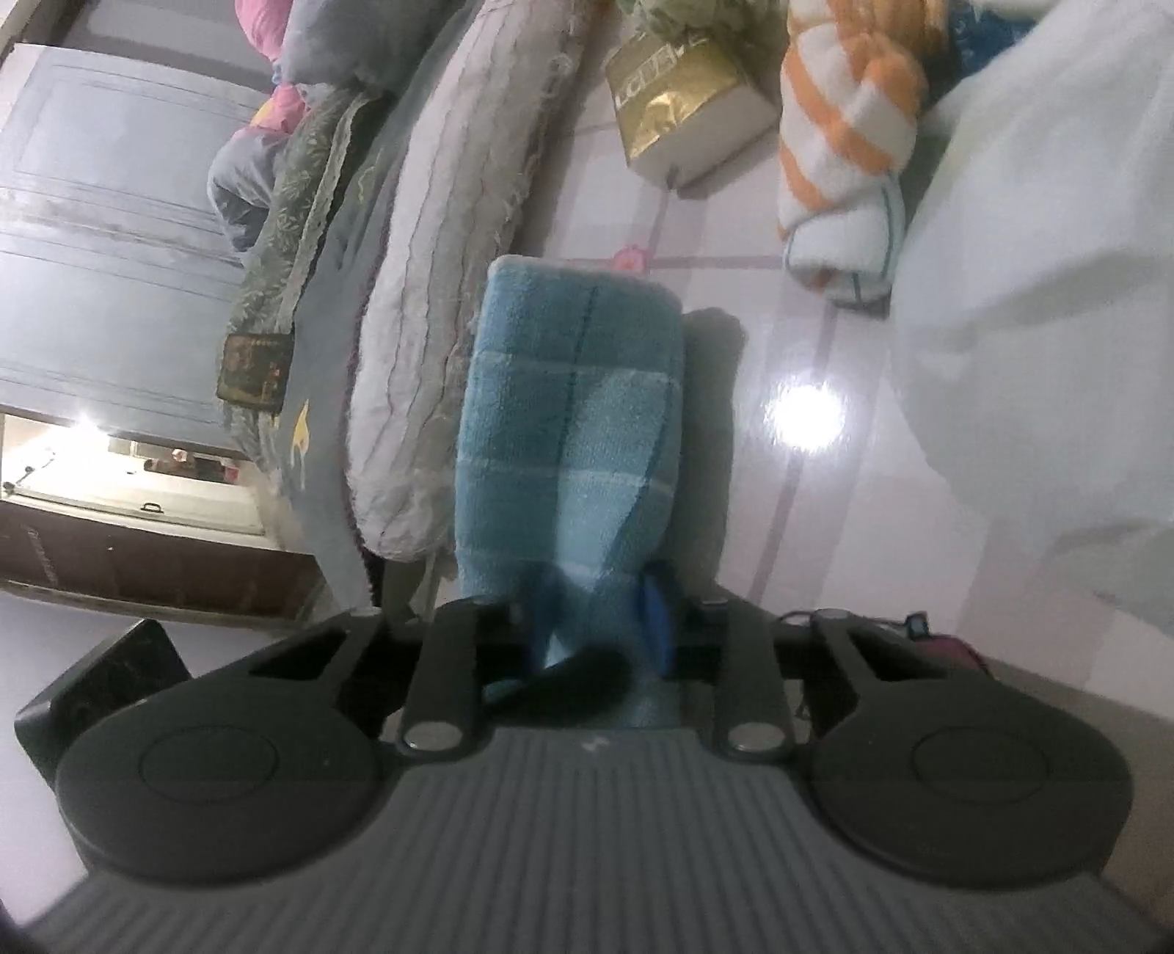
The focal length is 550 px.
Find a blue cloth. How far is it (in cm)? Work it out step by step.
Position in the image: (569, 448)
Edge pixels: (458, 447), (676, 481)
Span in pixels = √((676 − 458)² + (481 − 447)²) = 221 px
Real span ≈ 5.9 cm
Distance = focal length × real span ÷ span in pixels = 550 × 5.9 ÷ 221 = 14.7 cm
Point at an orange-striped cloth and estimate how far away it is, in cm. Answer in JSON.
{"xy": [853, 87], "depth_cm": 10.1}
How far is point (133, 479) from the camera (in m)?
3.156
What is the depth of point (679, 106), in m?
0.164
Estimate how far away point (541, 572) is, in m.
0.144
